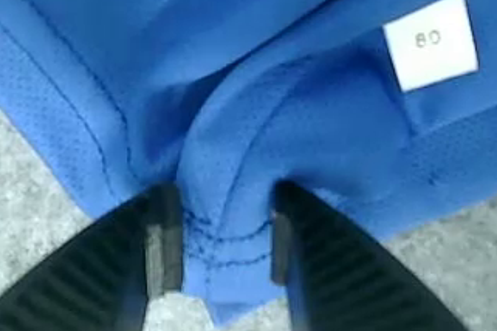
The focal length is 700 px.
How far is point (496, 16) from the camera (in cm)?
12.6
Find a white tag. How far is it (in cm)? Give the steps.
Position in the image: (428, 42)
Endpoints: (390, 55), (470, 30)
Span in the image = √((470 − 390)² + (55 − 30)²) = 84 px
Real span ≈ 1.5 cm
Distance = focal length × real span / span in the image = 700 × 1.5 / 84 = 12.5 cm
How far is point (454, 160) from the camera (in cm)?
13.7
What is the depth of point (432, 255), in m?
0.160
